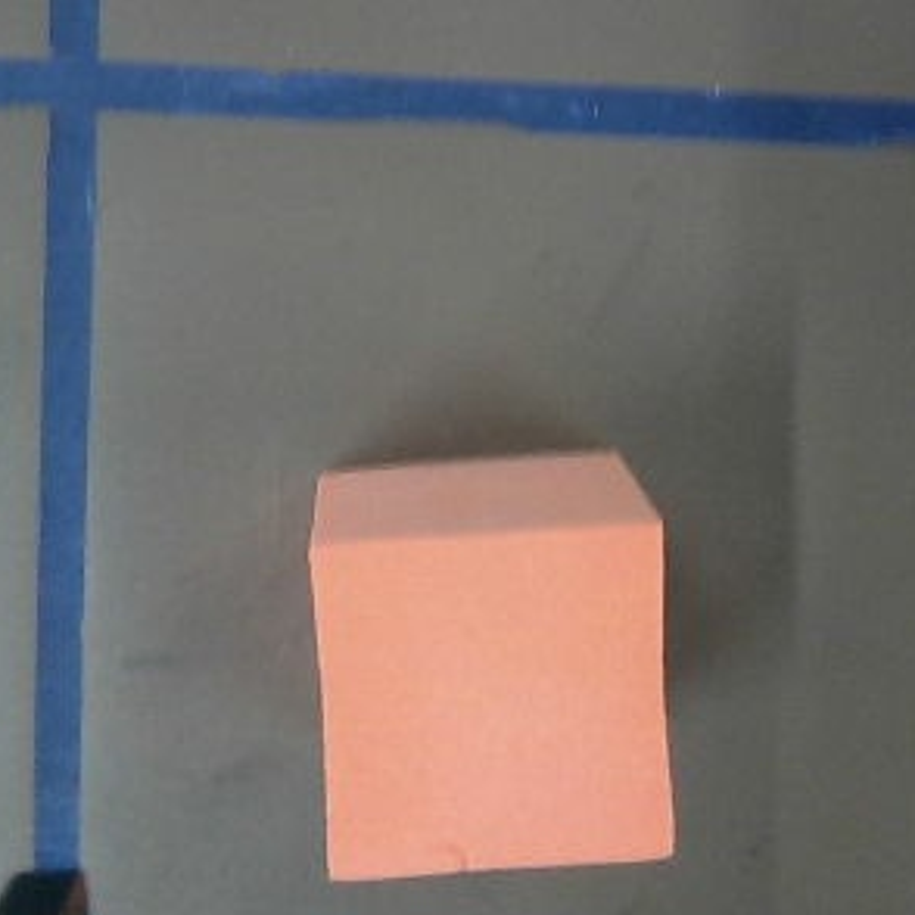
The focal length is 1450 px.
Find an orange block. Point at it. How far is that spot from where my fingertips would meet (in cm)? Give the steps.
Where the fingertips would meet: at (521, 897), depth ~ 16.0 cm
Orange block: at (487, 589), depth ~ 23.9 cm
Forward = object depth - fingertip depth = 23.9 - 16.0 = 7.9 cm
Right of the fingertips ~ 0.0 cm
Down from the fingertips ~ -2.3 cm
Straight-line distance = sqrt(forward**2 + right**2 + down**2) = sqrt(7.9**2 + 0.0**2 + (-2.3)**2) = 8.2 cm
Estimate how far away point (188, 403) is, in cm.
29.4
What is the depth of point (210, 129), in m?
0.286
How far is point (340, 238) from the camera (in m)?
0.289
